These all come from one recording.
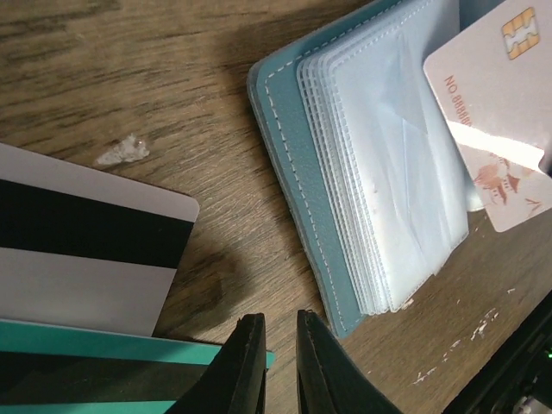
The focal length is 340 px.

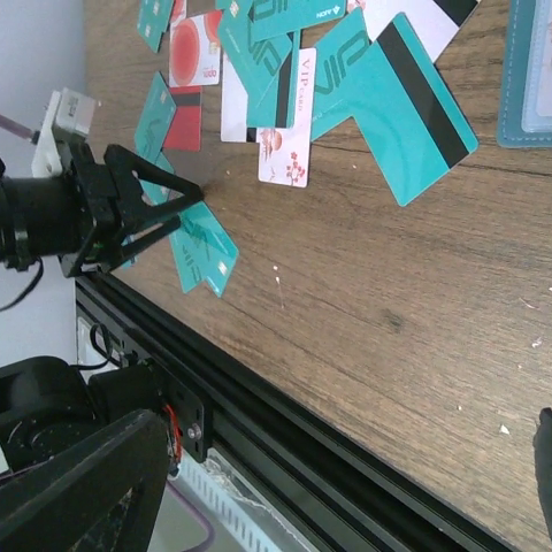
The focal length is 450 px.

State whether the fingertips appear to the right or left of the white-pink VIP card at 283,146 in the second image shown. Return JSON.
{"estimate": "right"}

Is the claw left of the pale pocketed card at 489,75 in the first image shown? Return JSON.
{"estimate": true}

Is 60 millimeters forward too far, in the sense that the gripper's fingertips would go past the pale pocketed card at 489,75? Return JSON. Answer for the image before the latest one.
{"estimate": true}

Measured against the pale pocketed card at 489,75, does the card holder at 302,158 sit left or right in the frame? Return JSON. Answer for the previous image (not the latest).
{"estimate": "left"}

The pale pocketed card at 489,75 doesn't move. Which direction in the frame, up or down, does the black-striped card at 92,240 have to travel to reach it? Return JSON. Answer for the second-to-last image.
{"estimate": "up"}

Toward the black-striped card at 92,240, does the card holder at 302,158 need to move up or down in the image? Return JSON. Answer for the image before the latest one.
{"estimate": "down"}

